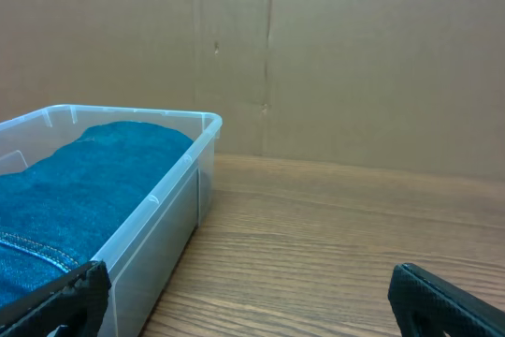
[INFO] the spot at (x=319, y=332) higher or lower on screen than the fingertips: Lower
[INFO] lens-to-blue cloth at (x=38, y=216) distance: 23.1 centimetres
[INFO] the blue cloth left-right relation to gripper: Left
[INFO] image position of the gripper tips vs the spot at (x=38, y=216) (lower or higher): Lower
